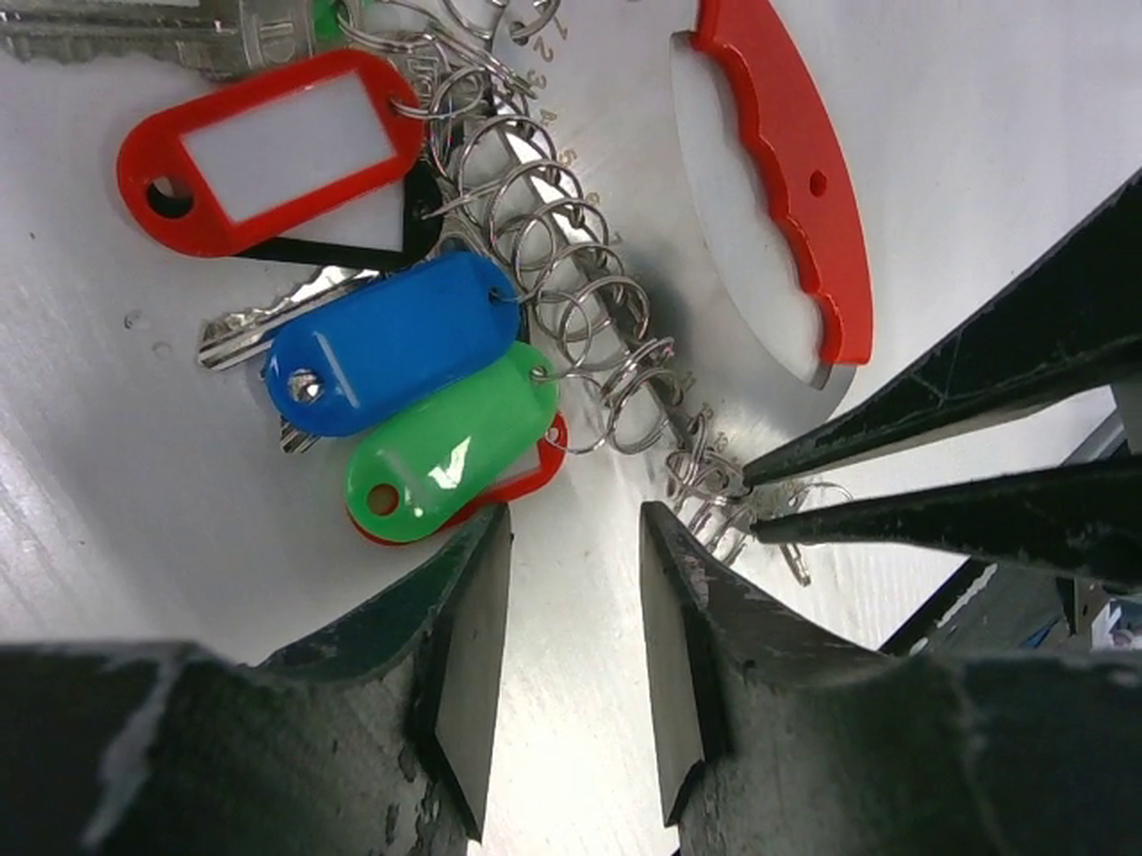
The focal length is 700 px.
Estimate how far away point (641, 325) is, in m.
0.16
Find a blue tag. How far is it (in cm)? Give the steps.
Location: (375, 352)
Opposite edges: (275, 402), (509, 285)
Size in the image = √((509 - 275)² + (402 - 285)²) = 262 px
True size ≈ 4.7 cm
Distance = focal length · true size / size in the image = 700 · 4.7 / 262 = 12.6 cm
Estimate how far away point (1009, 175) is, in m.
0.25
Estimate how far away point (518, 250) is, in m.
0.14
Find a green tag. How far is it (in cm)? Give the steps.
Location: (441, 450)
Opposite edges: (357, 521), (546, 359)
Size in the image = √((546 - 357)² + (521 - 359)²) = 249 px
True size ≈ 4.8 cm
Distance = focal length · true size / size in the image = 700 · 4.8 / 249 = 13.5 cm
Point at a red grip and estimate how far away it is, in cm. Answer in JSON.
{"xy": [787, 134], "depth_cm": 17.6}
